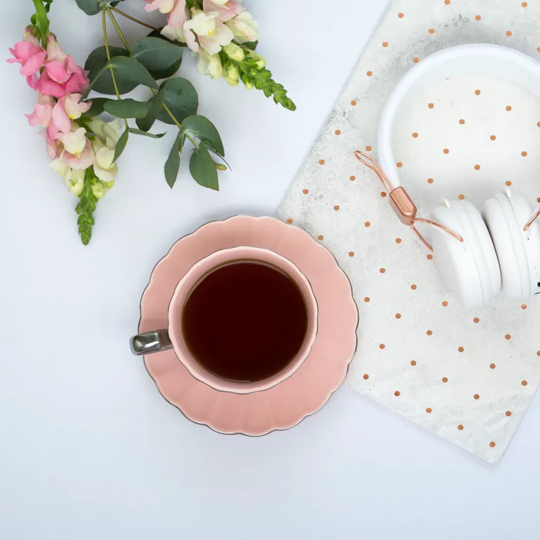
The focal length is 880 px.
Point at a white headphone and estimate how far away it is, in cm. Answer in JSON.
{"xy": [504, 214], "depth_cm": 59.8}
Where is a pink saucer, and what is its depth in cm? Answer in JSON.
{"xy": [309, 371], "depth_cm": 63.1}
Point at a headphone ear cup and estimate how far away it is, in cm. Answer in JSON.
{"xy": [456, 257], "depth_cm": 59.2}
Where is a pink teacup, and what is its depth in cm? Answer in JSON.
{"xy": [191, 284], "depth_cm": 60.3}
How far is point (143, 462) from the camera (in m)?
0.66
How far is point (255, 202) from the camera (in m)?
0.66
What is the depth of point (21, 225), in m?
0.67
